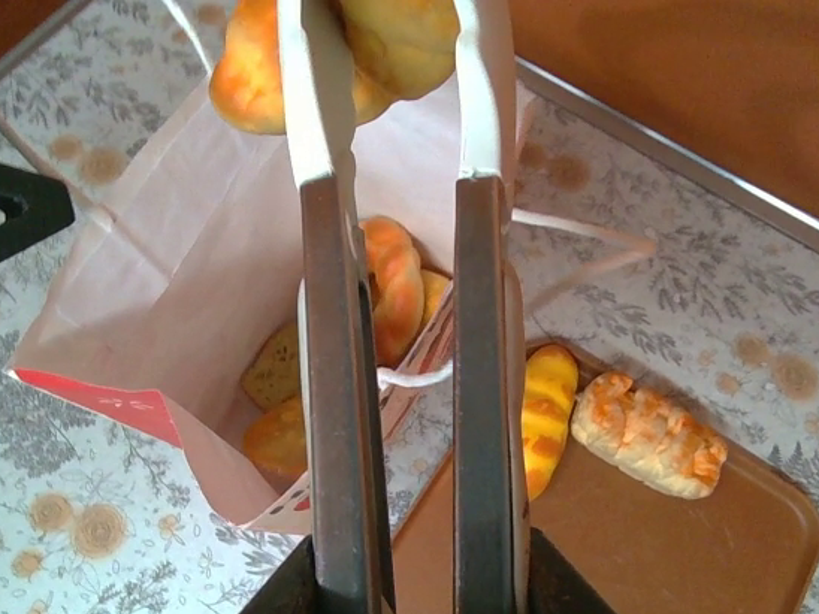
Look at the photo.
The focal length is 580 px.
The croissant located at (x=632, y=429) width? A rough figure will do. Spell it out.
Sixty-three millimetres
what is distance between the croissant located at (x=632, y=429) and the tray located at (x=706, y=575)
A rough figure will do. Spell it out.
One hundred twenty-four millimetres
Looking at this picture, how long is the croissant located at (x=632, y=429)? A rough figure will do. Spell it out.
One hundred twelve millimetres
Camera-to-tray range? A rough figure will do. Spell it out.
Four hundred twenty-six millimetres
